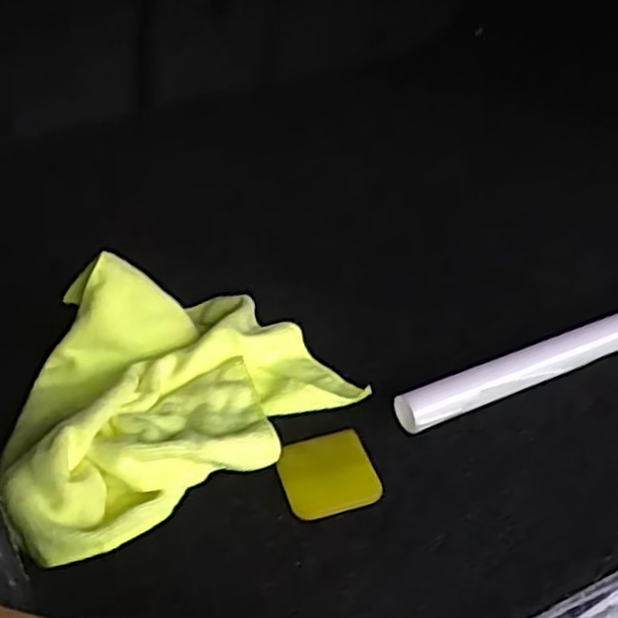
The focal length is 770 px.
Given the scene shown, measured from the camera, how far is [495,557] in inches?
19.09

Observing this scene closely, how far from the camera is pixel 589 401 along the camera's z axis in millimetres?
598

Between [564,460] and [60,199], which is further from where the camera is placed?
[60,199]

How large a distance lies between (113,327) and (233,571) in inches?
9.79

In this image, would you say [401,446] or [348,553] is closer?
[348,553]

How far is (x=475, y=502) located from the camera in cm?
52.6

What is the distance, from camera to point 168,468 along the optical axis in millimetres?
523

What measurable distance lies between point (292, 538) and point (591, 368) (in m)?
0.297

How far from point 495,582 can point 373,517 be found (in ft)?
0.306

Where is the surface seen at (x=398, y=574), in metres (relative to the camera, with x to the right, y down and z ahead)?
(0.056, 0.166, 0.479)

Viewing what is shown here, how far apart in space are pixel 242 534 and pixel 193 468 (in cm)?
5.7

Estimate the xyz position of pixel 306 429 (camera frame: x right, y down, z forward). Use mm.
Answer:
(-2, 95, 602)

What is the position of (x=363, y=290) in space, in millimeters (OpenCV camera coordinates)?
(59, -20, 830)

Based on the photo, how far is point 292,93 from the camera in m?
1.268

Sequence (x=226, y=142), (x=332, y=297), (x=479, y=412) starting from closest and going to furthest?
(x=479, y=412)
(x=332, y=297)
(x=226, y=142)

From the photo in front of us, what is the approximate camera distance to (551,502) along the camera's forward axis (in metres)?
0.520

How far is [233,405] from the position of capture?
1.904 feet

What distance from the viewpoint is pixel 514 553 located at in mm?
488

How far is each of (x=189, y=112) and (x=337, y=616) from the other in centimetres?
91.0

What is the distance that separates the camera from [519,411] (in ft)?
1.966

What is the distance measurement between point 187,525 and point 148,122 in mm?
802

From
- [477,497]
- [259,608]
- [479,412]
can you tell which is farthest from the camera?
[479,412]

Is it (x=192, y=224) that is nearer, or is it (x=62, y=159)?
(x=62, y=159)
